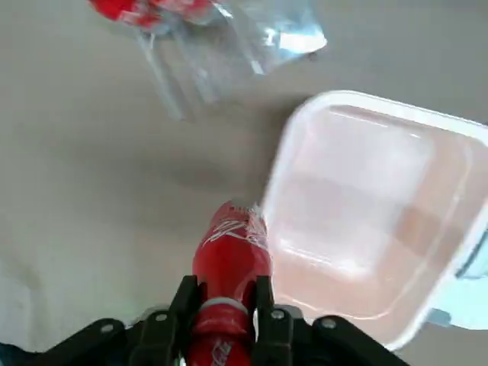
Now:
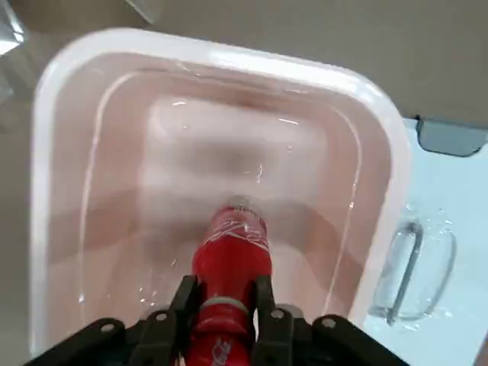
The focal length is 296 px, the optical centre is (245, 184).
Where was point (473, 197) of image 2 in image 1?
out of view
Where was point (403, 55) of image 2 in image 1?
out of view
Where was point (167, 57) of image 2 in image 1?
[371, 109]
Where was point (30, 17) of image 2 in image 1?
[229, 48]
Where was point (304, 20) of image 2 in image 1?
[429, 60]
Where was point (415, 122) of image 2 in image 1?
out of view
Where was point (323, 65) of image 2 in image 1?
[464, 121]
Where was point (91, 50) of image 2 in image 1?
[328, 102]
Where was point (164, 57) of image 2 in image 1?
[369, 109]
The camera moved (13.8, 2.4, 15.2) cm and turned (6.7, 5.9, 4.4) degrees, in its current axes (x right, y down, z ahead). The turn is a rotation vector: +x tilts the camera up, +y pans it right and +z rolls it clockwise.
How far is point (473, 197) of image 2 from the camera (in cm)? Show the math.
Match in image 1: out of view, so can't triangulate
Depth by eye ≈ 31.0 cm
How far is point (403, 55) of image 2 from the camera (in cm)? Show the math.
Match in image 1: out of view, so can't triangulate
Depth by eye ≈ 28.8 cm
